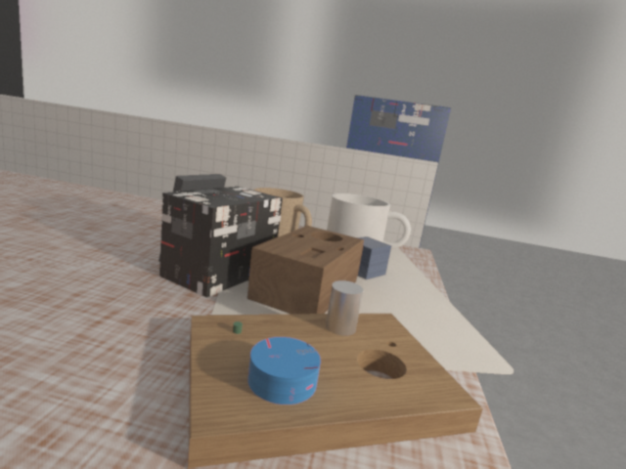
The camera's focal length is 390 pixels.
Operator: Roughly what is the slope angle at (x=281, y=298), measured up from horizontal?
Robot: 90 degrees
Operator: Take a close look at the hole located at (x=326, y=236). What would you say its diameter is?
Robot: 0.038 m
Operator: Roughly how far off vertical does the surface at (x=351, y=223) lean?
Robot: 0 degrees
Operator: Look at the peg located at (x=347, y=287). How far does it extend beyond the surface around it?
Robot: 0.036 m
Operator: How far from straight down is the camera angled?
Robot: 74 degrees
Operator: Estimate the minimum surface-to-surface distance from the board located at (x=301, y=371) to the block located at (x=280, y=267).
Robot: 0.017 m
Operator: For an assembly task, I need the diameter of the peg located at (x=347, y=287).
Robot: 0.025 m
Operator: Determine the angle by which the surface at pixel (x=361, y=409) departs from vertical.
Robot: 90 degrees
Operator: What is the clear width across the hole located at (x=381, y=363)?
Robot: 0.036 m
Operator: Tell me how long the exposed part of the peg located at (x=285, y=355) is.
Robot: 0.018 m
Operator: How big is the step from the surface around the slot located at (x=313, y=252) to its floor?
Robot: 0.003 m
